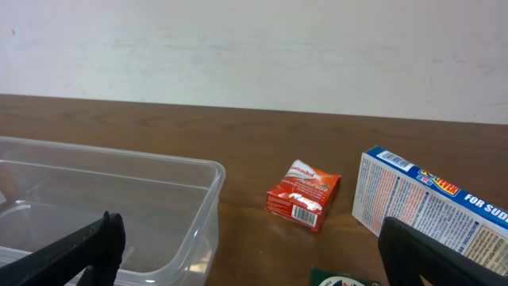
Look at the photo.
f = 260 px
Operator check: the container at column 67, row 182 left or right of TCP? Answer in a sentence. Measured against the claw, the container at column 67, row 182 lies left.
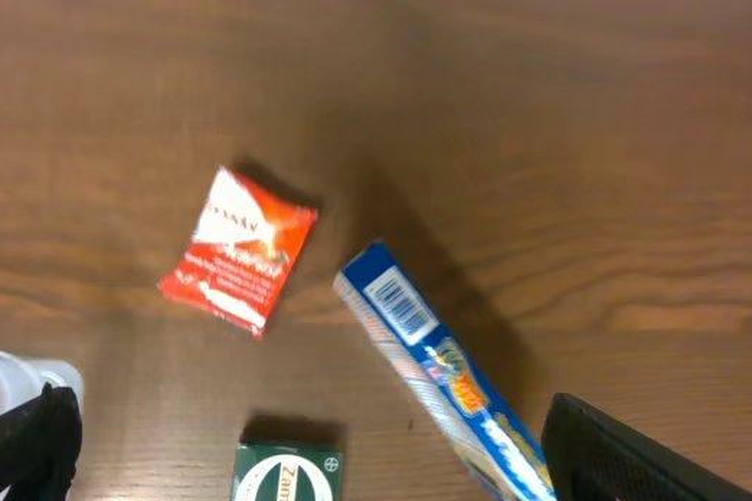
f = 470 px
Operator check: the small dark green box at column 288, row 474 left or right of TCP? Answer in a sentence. Measured against the claw, the small dark green box at column 288, row 474 lies left.
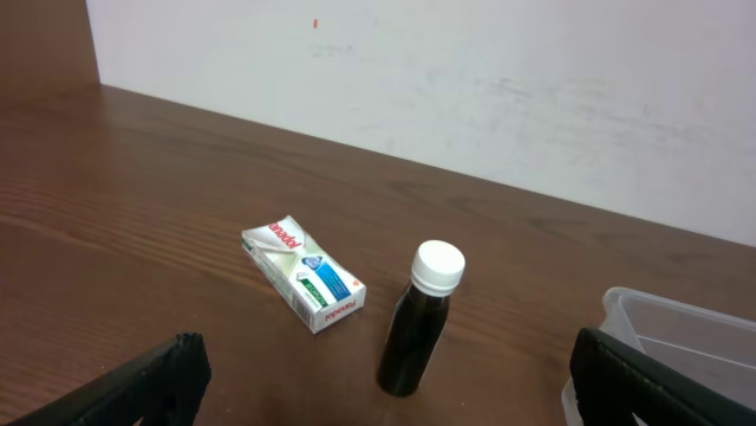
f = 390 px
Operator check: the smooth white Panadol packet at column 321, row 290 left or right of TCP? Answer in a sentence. Measured against the claw, the smooth white Panadol packet at column 321, row 290 lies left.
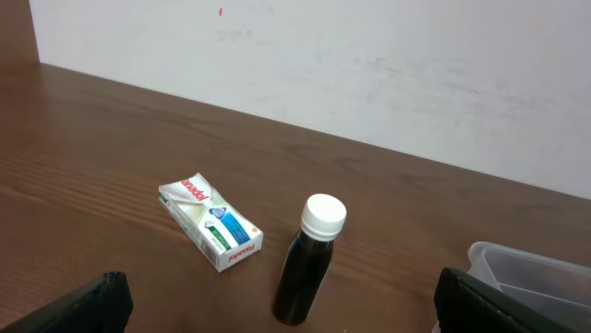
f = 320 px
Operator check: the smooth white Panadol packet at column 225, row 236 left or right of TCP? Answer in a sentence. Measured against the claw, the smooth white Panadol packet at column 225, row 236 lies left.
